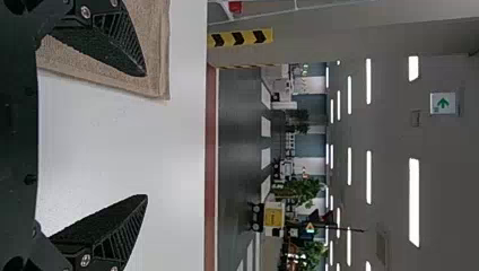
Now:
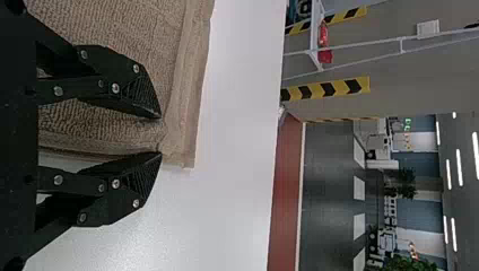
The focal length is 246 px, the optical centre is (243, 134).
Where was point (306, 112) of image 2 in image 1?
[219, 59]
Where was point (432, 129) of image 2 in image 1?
[323, 73]
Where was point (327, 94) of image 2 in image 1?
[237, 43]
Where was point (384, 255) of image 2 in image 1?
[284, 179]
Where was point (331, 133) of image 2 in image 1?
[242, 78]
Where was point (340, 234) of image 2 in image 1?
[251, 165]
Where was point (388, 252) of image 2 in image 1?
[287, 176]
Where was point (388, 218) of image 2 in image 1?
[288, 150]
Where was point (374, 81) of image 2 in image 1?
[276, 33]
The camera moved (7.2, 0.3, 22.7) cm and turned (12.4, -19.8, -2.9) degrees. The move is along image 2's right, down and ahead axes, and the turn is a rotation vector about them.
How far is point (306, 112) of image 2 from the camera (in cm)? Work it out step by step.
In image 1: (219, 59)
Lens distortion: small
With the camera's turn undone = (219, 59) rotated by (-12.4, 19.8, 2.9) degrees = (307, 115)
Disparity in y = 115 − 112 = 3 px, too small to triangulate
Estimated depth ≈ 246.5 cm
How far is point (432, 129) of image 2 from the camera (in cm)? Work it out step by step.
In image 1: (323, 73)
Lens distortion: small
With the camera's turn undone = (323, 73) rotated by (-12.4, 19.8, 2.9) degrees = (432, 129)
Disparity in x = 432 − 432 = 0 px, too small to triangulate
Estimated depth ≈ 1078.0 cm
